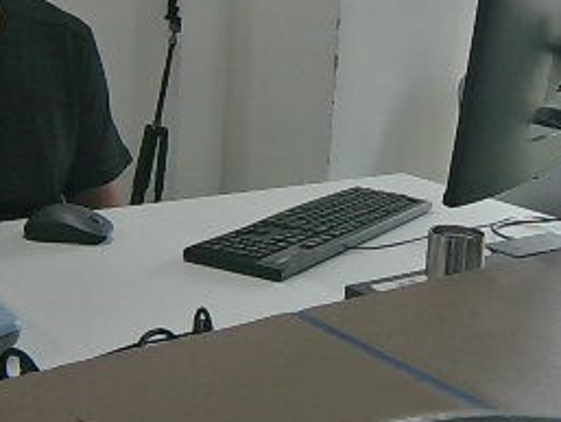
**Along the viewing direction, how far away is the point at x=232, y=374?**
0.701 m

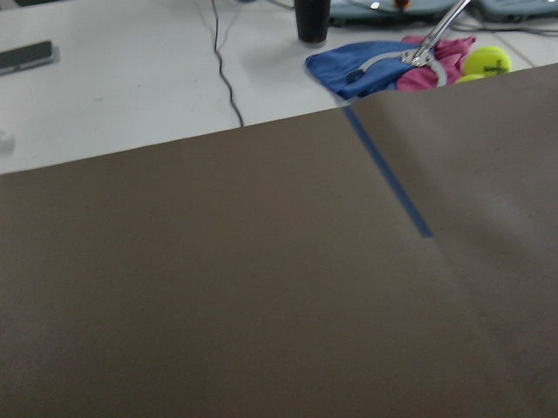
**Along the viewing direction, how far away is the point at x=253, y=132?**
0.486 m

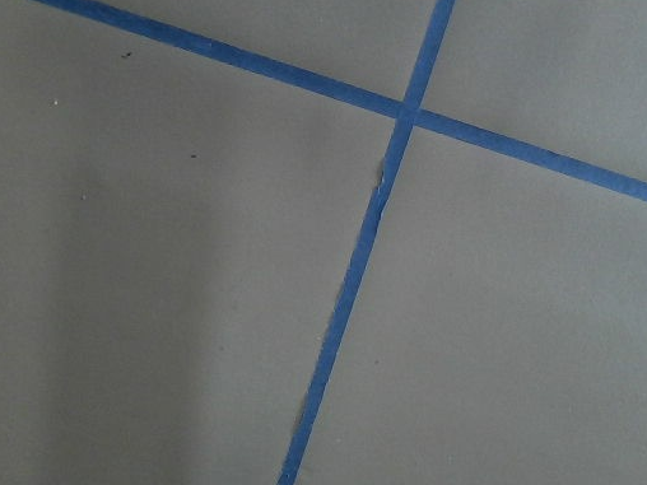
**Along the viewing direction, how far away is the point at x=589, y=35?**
0.332 m

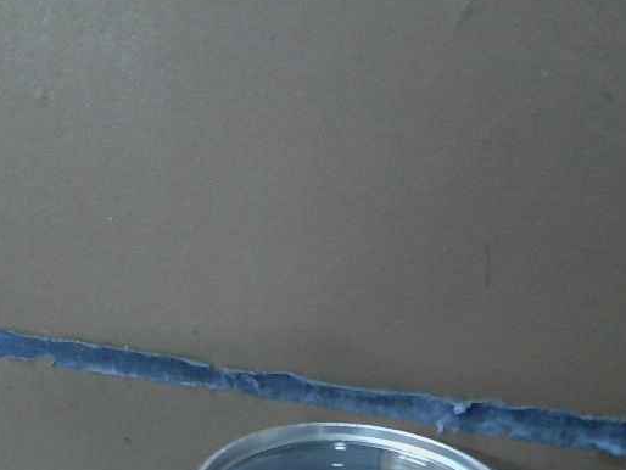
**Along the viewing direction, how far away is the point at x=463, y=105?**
0.151 m

